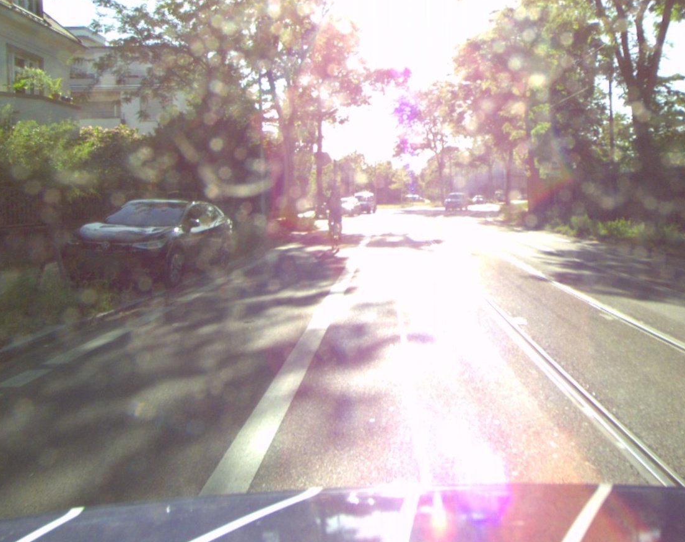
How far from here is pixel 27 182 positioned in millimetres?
15153

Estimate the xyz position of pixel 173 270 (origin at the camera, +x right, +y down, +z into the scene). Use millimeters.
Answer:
(-2981, -79, 10886)

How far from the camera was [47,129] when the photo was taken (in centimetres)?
2085

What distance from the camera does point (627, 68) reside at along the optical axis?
1338cm

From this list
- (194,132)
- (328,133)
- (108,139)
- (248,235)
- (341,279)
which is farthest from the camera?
(328,133)

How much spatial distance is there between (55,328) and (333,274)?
5.80 meters

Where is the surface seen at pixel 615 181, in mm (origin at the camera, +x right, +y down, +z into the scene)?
(12409, -3998, 23722)

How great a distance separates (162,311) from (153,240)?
147 centimetres

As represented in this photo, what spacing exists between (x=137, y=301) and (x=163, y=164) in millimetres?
19367

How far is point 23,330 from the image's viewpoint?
775 cm

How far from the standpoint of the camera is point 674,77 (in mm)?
38707

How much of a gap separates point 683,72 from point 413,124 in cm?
3421

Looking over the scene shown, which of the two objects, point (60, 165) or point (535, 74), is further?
point (535, 74)

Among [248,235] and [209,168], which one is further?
[209,168]

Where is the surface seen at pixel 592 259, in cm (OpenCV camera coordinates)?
(632, -28, 1346)

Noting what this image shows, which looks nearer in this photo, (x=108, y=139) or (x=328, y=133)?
(x=108, y=139)

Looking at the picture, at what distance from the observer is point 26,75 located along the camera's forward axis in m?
21.9

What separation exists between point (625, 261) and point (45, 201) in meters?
14.0

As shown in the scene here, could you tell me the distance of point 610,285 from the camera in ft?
32.3

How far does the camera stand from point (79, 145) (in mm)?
22565

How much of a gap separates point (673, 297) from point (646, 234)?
21.6 ft

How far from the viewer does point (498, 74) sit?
24.2 meters

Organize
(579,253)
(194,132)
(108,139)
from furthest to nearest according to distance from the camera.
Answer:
(194,132) → (108,139) → (579,253)
